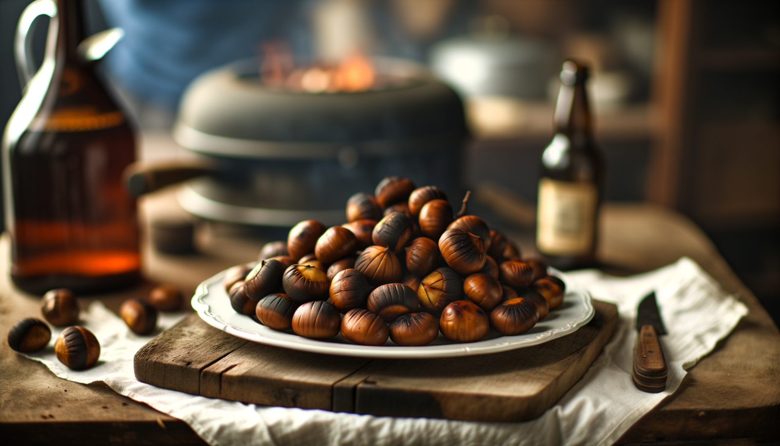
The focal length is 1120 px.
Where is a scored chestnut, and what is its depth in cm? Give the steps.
Pixel: (414, 329)
Edge pixels: (390, 332), (438, 326)
Apparent span = sqrt((438 - 390)**2 + (332 - 326)**2) = 48 px
Physical span ~ 3.3 cm
Depth = focal length * physical span / apparent span = 1120 * 3.3 / 48 = 77.0 cm
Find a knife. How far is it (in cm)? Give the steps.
Pixel: (650, 348)
Edge pixels: (648, 294), (651, 391)
Apparent span = sqrt((651 - 648)**2 + (391 - 294)**2) = 97 px
Physical span ~ 7.1 cm
Depth = focal length * physical span / apparent span = 1120 * 7.1 / 97 = 82.0 cm
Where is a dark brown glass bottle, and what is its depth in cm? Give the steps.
Pixel: (571, 179)
Edge pixels: (566, 268), (574, 62)
Apparent span = sqrt((574 - 566)**2 + (268 - 62)**2) = 206 px
Physical span ~ 19.4 cm
Depth = focal length * physical span / apparent span = 1120 * 19.4 / 206 = 105.5 cm
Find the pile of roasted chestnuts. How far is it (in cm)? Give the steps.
Pixel: (396, 275)
Edge pixels: (225, 275), (560, 279)
Apparent span = sqrt((560 - 225)**2 + (279 - 275)**2) = 335 px
Physical span ~ 23.9 cm
Depth = focal length * physical span / apparent span = 1120 * 23.9 / 335 = 79.9 cm
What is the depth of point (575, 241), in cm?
105.0
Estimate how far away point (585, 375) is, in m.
0.807
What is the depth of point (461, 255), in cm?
78.7
